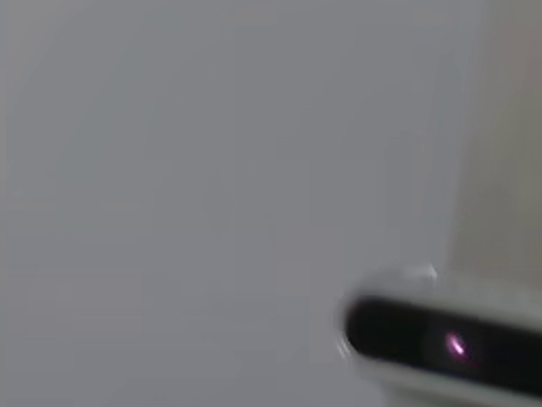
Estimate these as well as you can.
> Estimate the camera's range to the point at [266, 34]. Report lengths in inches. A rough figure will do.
Approximately 29in.
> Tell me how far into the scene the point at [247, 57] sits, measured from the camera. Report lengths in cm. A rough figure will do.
Approximately 75cm.
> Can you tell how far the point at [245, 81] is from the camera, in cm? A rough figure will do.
Approximately 75cm.
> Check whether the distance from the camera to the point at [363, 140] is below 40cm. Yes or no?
No.
